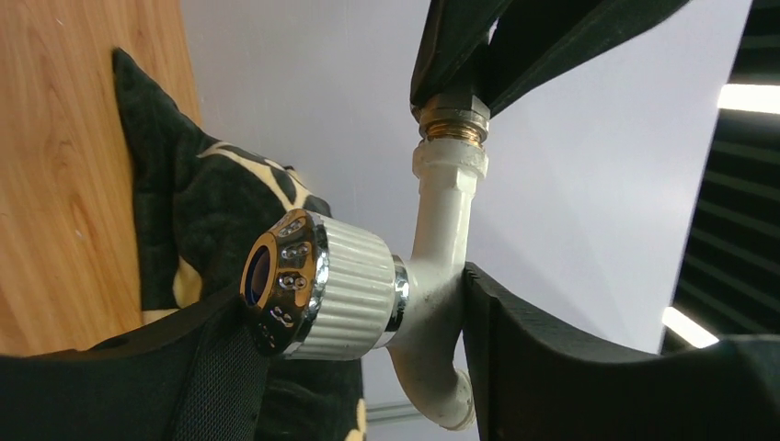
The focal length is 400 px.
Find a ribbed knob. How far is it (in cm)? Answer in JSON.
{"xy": [317, 282], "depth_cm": 9.3}
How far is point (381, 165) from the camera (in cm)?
68.8
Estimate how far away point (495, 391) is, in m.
0.10
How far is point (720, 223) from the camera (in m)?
2.55
